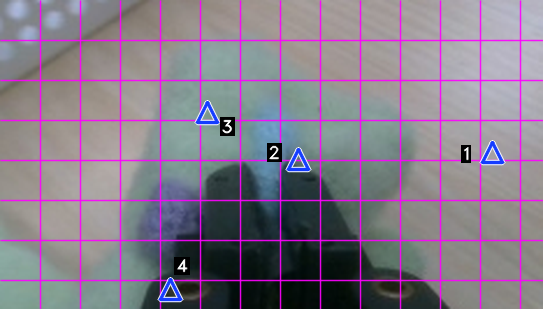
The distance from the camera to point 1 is two hundred thirty millimetres.
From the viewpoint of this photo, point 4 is sixty-five millimetres away.
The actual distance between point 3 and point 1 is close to one hundred seventy-one millimetres.
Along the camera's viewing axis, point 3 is ninety-seven millimetres out.
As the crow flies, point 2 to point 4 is forty millimetres.
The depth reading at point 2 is ninety-seven millimetres.
